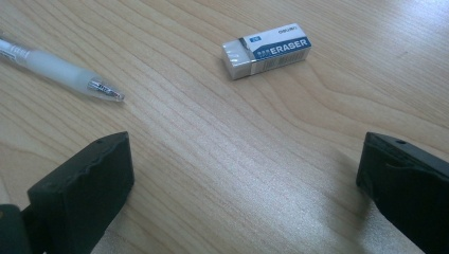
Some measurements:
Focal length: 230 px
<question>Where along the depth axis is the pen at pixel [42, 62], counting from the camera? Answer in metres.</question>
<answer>0.114m</answer>
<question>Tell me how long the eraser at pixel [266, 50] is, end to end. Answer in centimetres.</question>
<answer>4.4cm</answer>
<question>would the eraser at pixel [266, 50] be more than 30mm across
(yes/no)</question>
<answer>no</answer>
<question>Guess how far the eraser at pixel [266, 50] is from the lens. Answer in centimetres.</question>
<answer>11.5cm</answer>
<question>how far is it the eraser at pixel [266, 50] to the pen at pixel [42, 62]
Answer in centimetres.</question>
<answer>11.1cm</answer>
